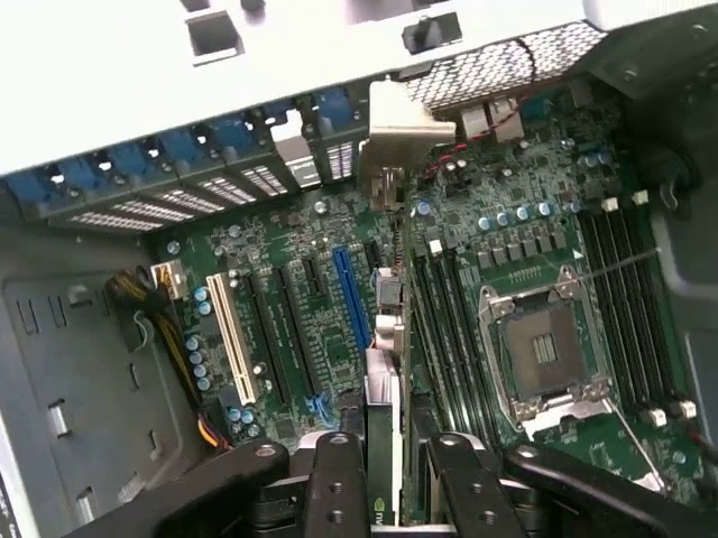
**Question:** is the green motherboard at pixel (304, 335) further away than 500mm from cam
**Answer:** Nope.

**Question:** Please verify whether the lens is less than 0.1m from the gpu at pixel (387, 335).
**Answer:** Nope.

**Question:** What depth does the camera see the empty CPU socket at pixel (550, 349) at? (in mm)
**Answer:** Close to 296mm.

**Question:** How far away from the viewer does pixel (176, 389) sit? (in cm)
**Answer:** Pixel (176, 389) sits about 27.8cm away.

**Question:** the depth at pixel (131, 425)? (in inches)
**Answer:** Close to 8.8in.

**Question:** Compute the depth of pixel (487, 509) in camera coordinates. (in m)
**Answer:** It's 0.077m away.

